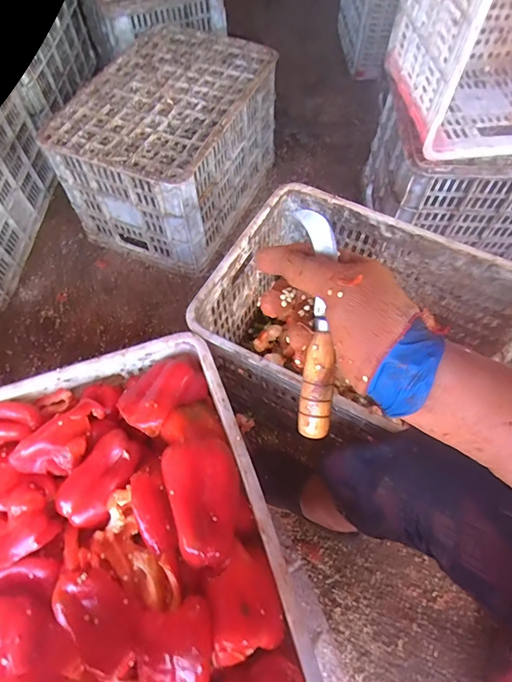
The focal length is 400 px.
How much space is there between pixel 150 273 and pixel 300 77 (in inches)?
36.81

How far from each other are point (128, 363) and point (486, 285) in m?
0.611

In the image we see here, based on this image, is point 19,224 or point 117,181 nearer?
point 117,181

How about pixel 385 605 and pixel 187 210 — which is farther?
pixel 187 210

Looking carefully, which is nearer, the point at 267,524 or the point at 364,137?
the point at 267,524

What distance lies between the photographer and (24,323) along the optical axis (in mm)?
930

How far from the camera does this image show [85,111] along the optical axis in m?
0.843

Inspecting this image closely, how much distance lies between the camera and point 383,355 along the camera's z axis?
10.70 inches

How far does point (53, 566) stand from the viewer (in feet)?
1.516

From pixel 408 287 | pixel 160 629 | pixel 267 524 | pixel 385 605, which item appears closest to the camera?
pixel 160 629

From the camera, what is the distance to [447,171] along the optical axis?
756 millimetres

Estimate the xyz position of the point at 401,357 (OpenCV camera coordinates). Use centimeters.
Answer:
(9.8, 1.1, 27.0)

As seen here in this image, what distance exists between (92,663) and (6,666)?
0.277 ft

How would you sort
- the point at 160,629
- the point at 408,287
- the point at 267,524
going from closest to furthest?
the point at 160,629 < the point at 267,524 < the point at 408,287

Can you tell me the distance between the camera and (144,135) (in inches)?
31.81

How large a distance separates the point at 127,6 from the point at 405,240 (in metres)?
0.974

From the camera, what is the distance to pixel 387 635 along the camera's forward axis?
25.75 inches

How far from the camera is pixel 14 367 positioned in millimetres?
883

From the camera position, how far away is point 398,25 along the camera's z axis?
77.9cm

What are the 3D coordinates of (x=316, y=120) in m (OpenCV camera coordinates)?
(0.189, -0.684, 1.250)

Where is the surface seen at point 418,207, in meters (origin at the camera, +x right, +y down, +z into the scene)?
(0.337, -0.276, 0.834)

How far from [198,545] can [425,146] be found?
2.444ft

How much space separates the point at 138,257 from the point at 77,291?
0.547 ft
